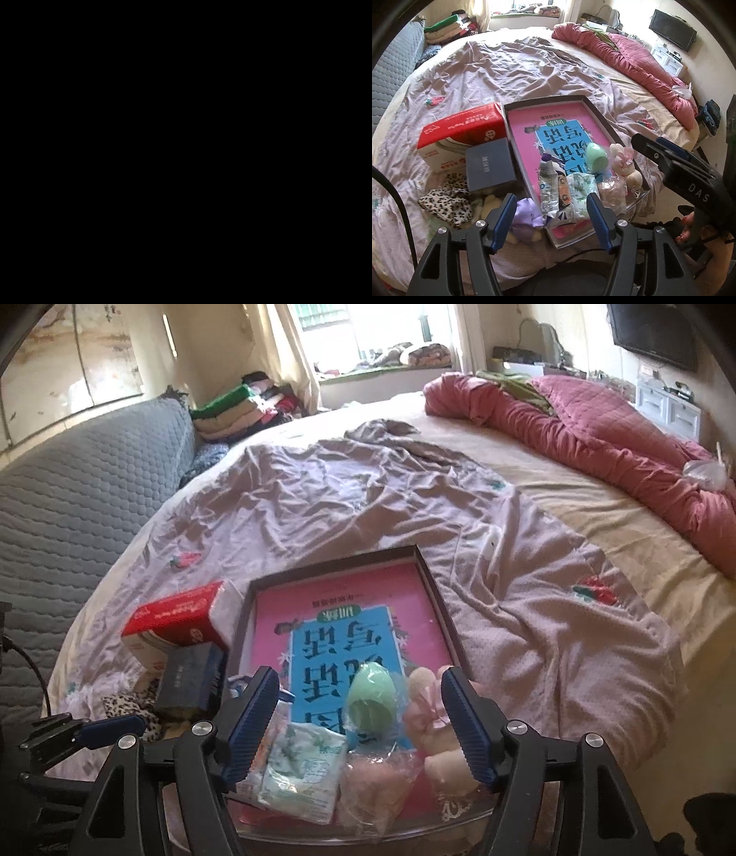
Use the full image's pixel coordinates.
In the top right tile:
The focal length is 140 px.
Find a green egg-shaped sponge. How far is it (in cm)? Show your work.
Location: (596, 155)
Opposite edges: (594, 142), (598, 173)
Apparent size = √((598 − 594)² + (173 − 142)²) = 31 px
True size ≈ 6.0 cm
Depth = focal length × true size ÷ apparent size = 140 × 6.0 ÷ 31 = 27.1 cm
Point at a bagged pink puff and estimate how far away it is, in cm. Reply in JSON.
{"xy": [612, 194], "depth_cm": 21.4}
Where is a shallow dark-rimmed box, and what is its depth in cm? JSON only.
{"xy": [544, 100], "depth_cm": 32.8}
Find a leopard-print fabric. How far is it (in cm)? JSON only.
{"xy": [447, 200], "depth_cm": 15.0}
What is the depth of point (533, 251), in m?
0.180
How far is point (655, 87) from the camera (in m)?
0.542
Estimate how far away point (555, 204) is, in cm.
17.7
